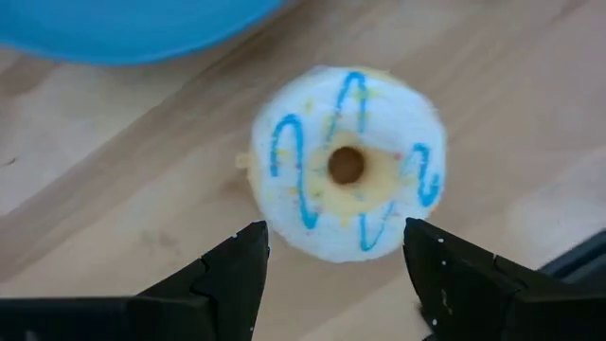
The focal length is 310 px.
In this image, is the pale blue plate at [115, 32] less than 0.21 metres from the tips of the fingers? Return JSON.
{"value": true}
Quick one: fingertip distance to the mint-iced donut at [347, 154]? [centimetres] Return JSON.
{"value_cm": 3.4}
